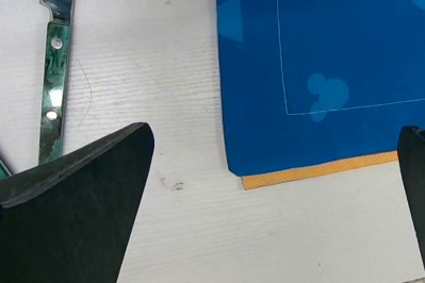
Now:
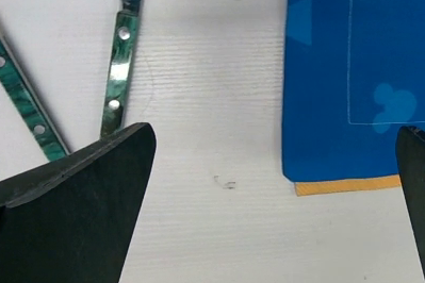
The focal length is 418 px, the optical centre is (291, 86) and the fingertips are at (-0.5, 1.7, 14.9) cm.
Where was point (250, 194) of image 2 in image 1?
[199, 193]
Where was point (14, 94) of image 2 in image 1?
out of view
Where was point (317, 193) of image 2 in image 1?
[264, 185]
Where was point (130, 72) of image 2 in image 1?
[66, 82]
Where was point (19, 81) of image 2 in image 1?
out of view
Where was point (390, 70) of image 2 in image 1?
[320, 60]
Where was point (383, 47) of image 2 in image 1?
[312, 39]
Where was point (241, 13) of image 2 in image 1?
[173, 16]
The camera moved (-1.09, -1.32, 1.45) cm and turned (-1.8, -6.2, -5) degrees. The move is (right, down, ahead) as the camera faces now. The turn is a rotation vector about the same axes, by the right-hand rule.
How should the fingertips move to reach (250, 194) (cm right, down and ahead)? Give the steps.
Same point in image 1: (199, 193)
Lens distortion: small
Corrected for the turn = (199, 193) rotated by (1.8, 6.2, 5) degrees = (238, 171)
Shift in y = 171 - 194 = -23 px
Pixels from centre = 171 - 86 = 85 px
Depth = (focal length × move down - pixels from centre × move ahead) / shift = (418 × (-1.32) - 85 × 1.45) / (-23) = (-551.76 - 123.25) / (-23) = -675.01 / (-23) = 29.3 cm
Right of the camera = (x - centre x) × depth / focal length = (250 - 291) × 29.3 / 418 = -2.9 cm
Down from the camera = (y - centre y) × depth / focal length = (194 - 86) × 29.3 / 418 = 7.6 cm
From the fingertips = (right, down, depth) - fingertips = (-2.9, 7.6, 29.3) - (-0.5, 1.7, 14.9) = (-2.4, 5.9, 14.4) cm
Is that point where the fingertips would close? no
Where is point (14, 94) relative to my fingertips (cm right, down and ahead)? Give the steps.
Same point in image 1: out of view, so can't triangulate
Depth ≈ 24.1 cm
Right of the camera ≈ -16.2 cm
Down from the camera ≈ 0.5 cm
From the fingertips = (right, down, depth) - fingertips = (-16.2, 0.5, 24.1) - (-0.5, 1.7, 14.9) = (-15.7, -1.2, 9.2) cm
Is that point where the fingertips would close? no
